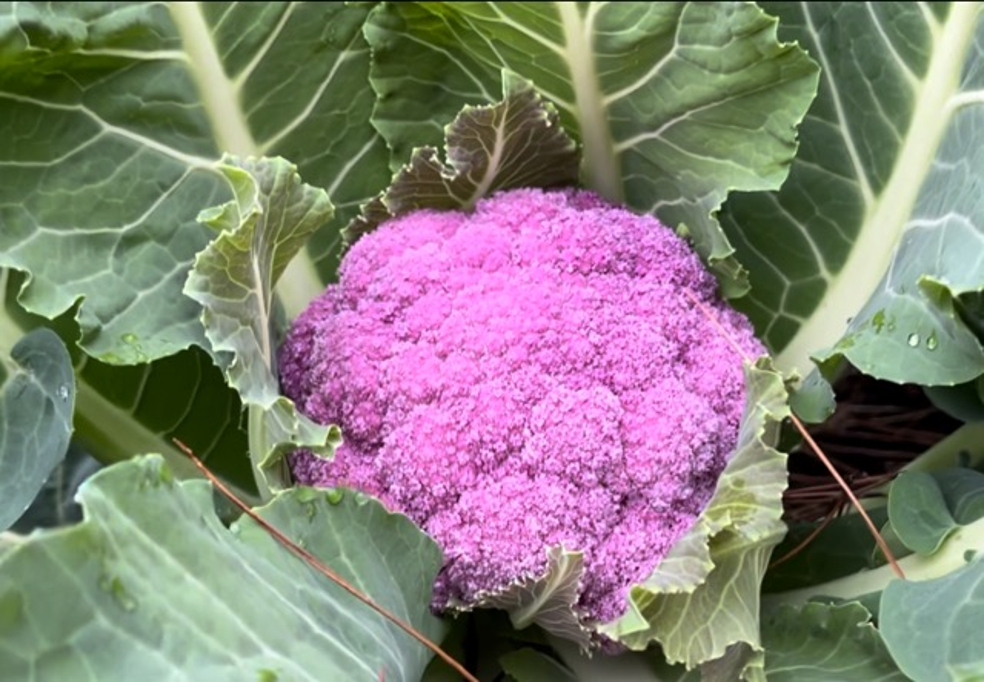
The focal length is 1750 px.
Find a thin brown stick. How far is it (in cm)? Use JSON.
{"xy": [811, 443], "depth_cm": 61.4}
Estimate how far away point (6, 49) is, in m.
0.636
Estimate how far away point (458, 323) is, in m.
0.622
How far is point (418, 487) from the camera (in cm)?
60.2
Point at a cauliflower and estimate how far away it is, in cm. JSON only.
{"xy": [525, 387], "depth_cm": 60.8}
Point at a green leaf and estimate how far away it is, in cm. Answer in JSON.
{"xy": [249, 298], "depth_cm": 59.4}
